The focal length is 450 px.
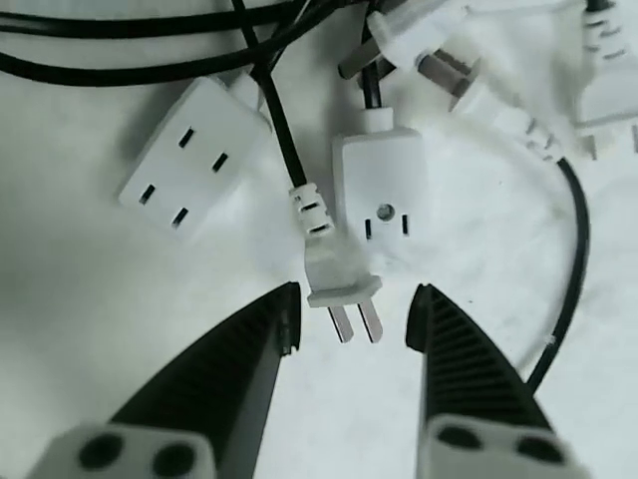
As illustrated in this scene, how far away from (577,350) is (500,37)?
12.7cm

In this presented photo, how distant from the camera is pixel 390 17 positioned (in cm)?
12.2

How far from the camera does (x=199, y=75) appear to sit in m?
0.14

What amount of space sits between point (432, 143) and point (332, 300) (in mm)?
66

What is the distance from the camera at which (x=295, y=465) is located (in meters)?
0.20

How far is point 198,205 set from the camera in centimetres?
13.9

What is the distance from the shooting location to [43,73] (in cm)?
13.5

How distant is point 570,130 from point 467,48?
0.05m

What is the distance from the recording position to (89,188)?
15.5 centimetres

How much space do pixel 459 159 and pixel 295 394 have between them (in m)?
0.11

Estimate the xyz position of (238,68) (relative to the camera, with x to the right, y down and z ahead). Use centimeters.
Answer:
(-2.8, -5.4, 14.1)

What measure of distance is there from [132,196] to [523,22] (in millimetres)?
134

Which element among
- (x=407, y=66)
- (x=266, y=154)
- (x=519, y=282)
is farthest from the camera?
(x=519, y=282)

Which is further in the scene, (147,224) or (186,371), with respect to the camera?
(147,224)

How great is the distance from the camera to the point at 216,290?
0.17 m

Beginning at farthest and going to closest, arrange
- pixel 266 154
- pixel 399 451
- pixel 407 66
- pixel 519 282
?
pixel 399 451 > pixel 519 282 > pixel 266 154 > pixel 407 66

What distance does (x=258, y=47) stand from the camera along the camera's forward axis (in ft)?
0.44

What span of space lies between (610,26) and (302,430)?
182mm

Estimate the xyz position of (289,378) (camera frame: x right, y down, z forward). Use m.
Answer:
(-0.016, 0.057, 0.185)

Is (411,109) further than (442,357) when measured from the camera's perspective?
Yes

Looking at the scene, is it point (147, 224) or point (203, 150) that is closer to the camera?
point (203, 150)

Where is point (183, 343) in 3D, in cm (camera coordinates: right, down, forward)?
(-5.7, 4.1, 17.7)

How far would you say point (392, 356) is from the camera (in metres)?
0.18
